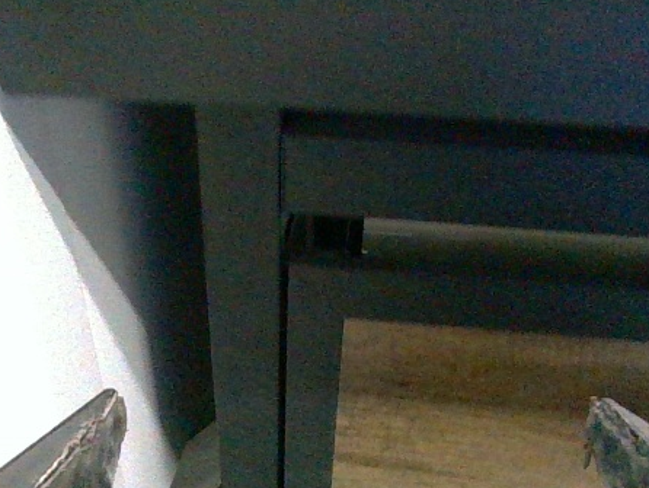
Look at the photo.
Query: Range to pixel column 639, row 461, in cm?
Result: 8.5 cm.
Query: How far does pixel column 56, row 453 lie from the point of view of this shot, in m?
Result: 0.076 m.
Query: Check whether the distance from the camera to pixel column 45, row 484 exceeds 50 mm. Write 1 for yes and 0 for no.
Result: 1
